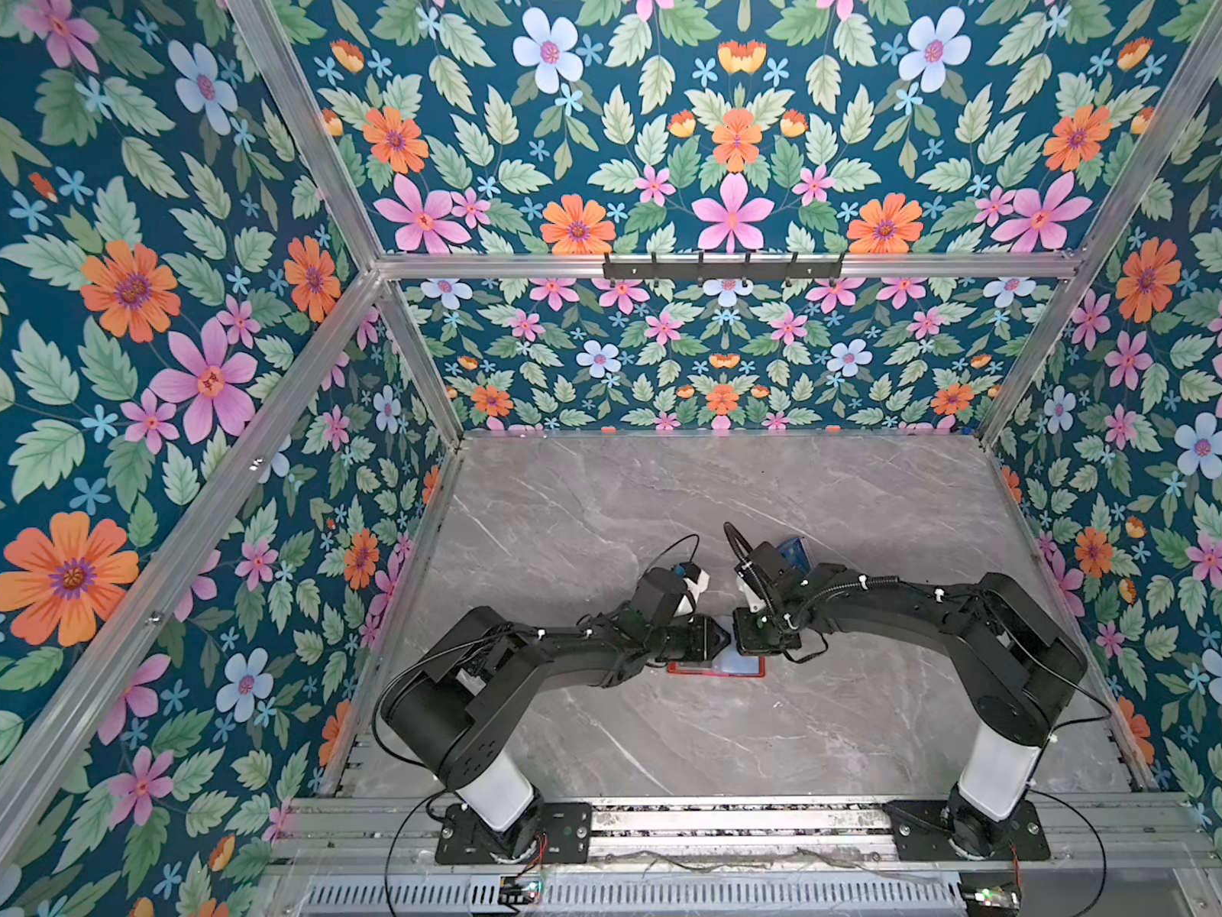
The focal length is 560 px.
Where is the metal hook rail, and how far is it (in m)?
(793, 271), 0.935 m
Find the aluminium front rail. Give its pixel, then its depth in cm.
(310, 841), 77.6 cm
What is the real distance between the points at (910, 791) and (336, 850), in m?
0.791
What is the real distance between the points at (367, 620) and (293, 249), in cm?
60.0
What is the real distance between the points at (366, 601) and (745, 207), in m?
0.918
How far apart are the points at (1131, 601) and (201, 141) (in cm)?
141.3
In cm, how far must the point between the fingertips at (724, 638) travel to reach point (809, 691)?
15.5
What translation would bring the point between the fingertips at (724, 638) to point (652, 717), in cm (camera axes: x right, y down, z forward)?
-11.3, 11.0, -4.1
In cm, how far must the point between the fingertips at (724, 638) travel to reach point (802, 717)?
16.6
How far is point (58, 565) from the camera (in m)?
0.508
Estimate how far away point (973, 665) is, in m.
0.490
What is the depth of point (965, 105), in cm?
77.3
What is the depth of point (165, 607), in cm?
56.4
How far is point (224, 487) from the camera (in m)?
0.643
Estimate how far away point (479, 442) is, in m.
1.242
